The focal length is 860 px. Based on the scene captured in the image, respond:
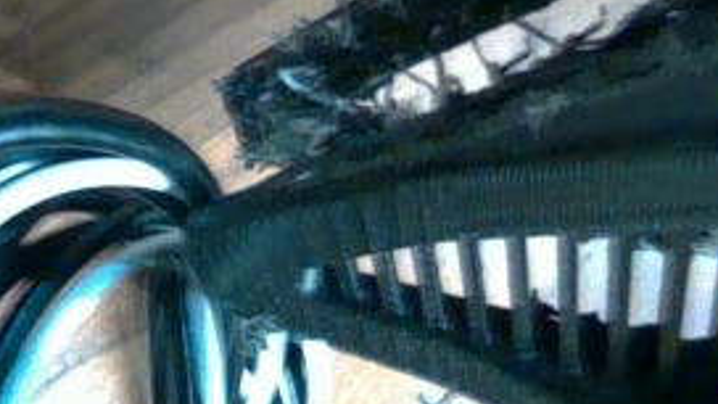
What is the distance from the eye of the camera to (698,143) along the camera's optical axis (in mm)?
74

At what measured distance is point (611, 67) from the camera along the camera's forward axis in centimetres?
7.4

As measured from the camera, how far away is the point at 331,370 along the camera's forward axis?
7.06 inches

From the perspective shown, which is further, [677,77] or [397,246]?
[397,246]

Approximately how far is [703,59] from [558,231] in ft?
0.072

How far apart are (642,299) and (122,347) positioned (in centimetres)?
8.4

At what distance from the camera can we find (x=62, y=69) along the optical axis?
0.132m

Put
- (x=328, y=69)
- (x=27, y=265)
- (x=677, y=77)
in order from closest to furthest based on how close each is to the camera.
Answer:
(x=677, y=77) → (x=328, y=69) → (x=27, y=265)

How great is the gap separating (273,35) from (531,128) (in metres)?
0.095

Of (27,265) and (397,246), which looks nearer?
(397,246)

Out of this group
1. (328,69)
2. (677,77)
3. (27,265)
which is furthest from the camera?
(27,265)

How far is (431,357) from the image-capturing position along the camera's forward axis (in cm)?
10.2

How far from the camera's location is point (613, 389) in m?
0.097

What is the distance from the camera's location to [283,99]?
9.8cm

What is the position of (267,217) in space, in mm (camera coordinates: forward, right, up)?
(101, -11, -2)

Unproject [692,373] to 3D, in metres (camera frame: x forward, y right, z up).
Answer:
(0.095, 0.034, -0.018)

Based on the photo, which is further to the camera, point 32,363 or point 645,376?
point 32,363

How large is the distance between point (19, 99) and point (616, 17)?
0.086 metres

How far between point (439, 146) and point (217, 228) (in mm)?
34

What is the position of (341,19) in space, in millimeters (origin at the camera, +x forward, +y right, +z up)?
(98, -2, 20)

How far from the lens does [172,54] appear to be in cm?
14.8

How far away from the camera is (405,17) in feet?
0.304

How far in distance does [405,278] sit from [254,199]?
0.020 meters
